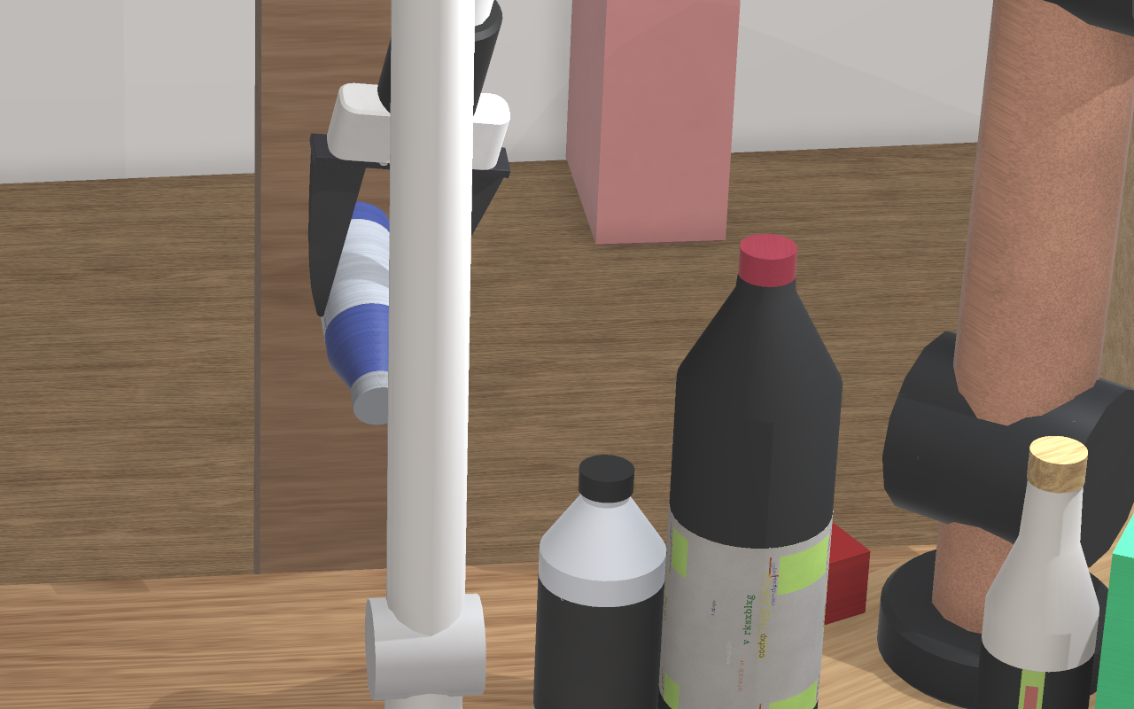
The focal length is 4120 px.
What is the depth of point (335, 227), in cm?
229.4
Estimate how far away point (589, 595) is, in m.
2.220
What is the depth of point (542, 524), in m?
4.260
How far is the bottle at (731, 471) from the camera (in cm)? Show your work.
True size ≈ 8.6 cm
Edges: (672, 468), (834, 478)
Size in pixels = √((834 − 672)² + (478 − 468)²) = 162 px
Distance = focal length × true size ÷ size in pixels = 4120 × 8.6 ÷ 162 = 218.7 cm
